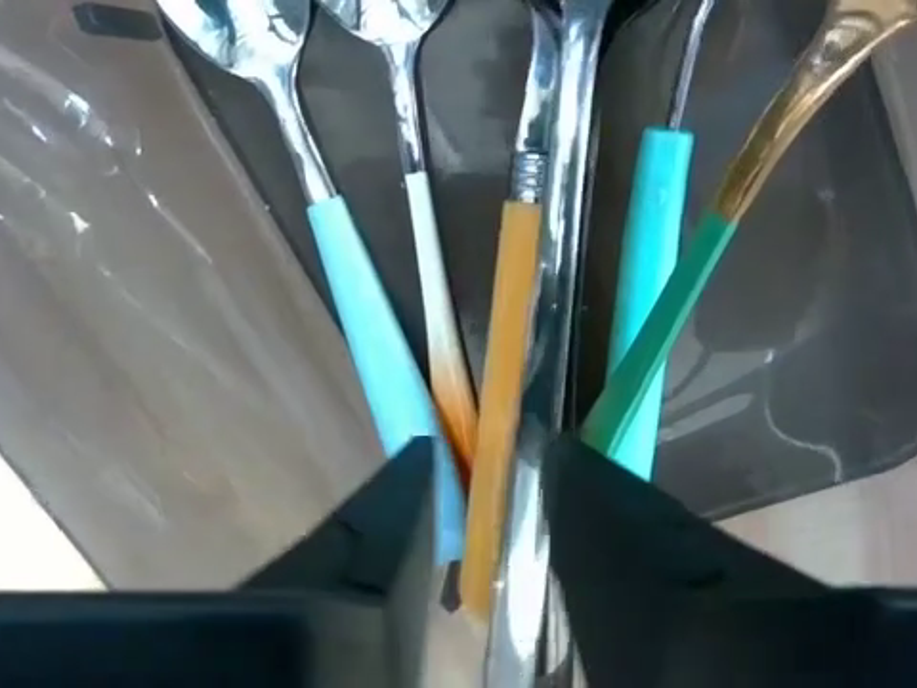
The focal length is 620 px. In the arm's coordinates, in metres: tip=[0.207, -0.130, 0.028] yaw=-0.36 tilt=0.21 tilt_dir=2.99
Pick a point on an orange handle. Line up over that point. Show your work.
Orange handle: pixel (503, 344)
Going straight down, the gripper lands at: (495, 435)
Error right in the picture ≈ 0.000 m
Error up in the picture ≈ 0.016 m
Picture right, in the arm's axes = (cos(yaw), sin(yaw)) = (cos(-0.36), sin(-0.36)) = (0.936, -0.352)
Picture up, in the arm's axes = (-sin(yaw), cos(yaw)) = (0.352, 0.936)
Move = error right × picture right + error up × picture up = 0.000 × (0.936, -0.352) + 0.016 × (0.352, 0.936) = (0.006, 0.015) m
Target = tip + move = (0.207, -0.130) + (0.006, 0.015) = (0.213, -0.115) m
Distance to move = √(0.006² + 0.015²) = 0.016 m
Lined up before the move (within 0.02 m)? 0.016 < 0.02, so yes
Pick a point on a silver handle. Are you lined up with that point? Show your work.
Silver handle: pixel (549, 287)
Going straight down, the gripper lands at: (495, 435)
Error right in the picture ≈ 0.008 m
Error up in the picture ≈ 0.027 m
Picture right, in the arm's axes = (cos(yaw), sin(yaw)) = (cos(-0.36), sin(-0.36)) = (0.936, -0.352)
Picture up, in the arm's axes = (-sin(yaw), cos(yaw)) = (0.352, 0.936)
Move = error right × picture right + error up × picture up = 0.008 × (0.936, -0.352) + 0.027 × (0.352, 0.936) = (0.017, 0.022) m
Target = tip + move = (0.207, -0.130) + (0.017, 0.022) = (0.224, -0.108) m
Distance to move = √(0.017² + 0.022²) = 0.028 m
Lined up (within 0.02 m)? 0.028 ≥ 0.02, so no
